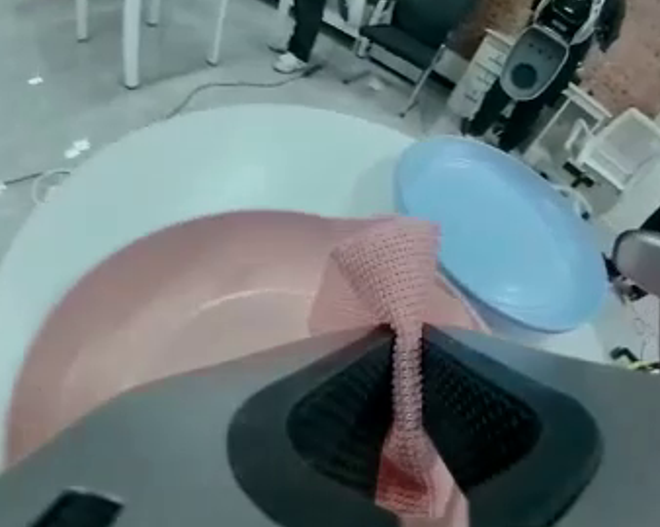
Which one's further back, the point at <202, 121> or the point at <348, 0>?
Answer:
The point at <348, 0>
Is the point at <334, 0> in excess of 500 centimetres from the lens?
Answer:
No
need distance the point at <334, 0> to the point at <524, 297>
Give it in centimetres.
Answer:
329 centimetres
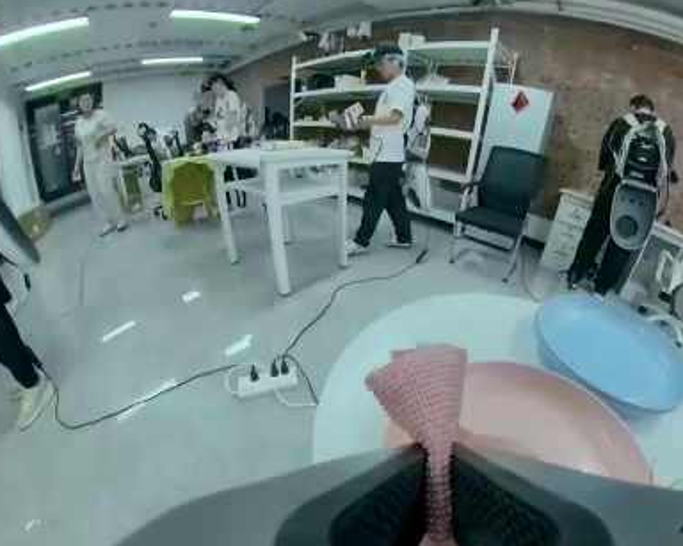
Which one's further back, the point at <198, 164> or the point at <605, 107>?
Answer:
The point at <198, 164>
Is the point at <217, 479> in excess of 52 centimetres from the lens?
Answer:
Yes
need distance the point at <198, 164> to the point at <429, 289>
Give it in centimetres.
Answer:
248 centimetres
